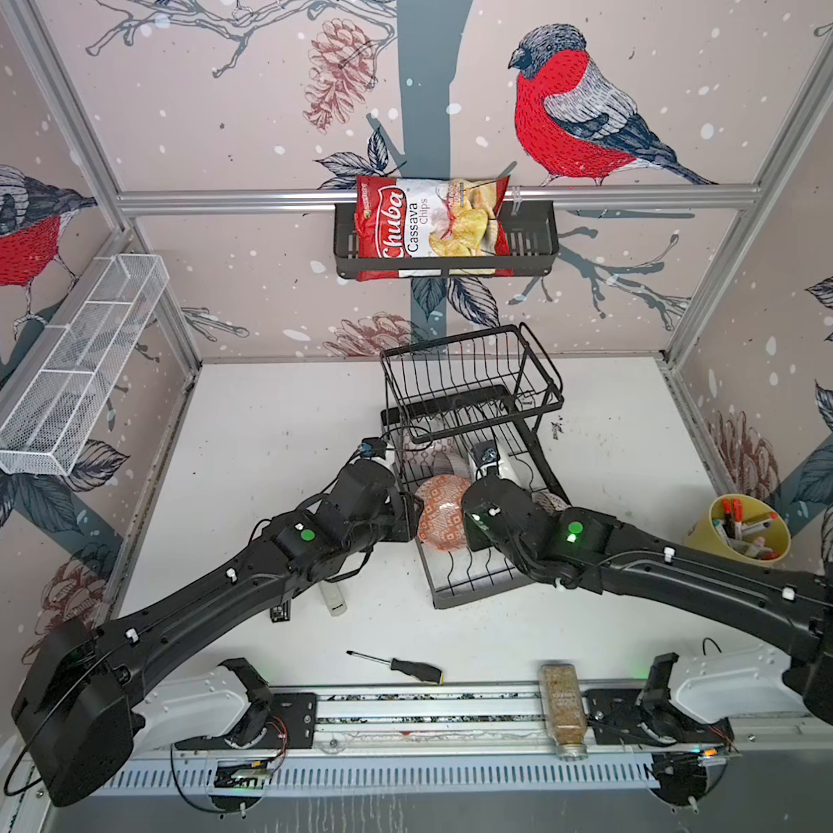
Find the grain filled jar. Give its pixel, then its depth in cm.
(562, 709), 71.3 cm
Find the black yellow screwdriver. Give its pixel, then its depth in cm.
(432, 675), 77.4 cm
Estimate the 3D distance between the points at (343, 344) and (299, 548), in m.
0.76
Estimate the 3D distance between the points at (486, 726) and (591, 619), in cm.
24.0
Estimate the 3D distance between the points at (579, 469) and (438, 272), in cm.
50.5
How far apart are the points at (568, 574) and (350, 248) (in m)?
0.69
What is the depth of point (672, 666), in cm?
65.9
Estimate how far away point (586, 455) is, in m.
1.06
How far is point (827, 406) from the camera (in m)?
0.81
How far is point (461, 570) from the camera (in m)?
0.89
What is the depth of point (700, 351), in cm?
117.7
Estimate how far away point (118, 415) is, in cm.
98.6
